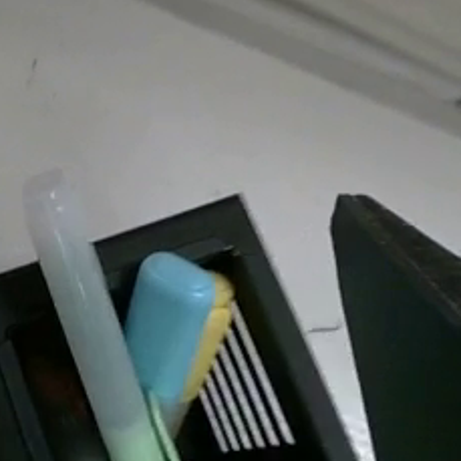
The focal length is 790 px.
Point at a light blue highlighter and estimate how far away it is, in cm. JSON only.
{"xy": [172, 302], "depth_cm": 22.5}
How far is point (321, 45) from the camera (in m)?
0.47
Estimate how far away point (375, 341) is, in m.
0.12
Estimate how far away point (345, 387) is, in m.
0.38
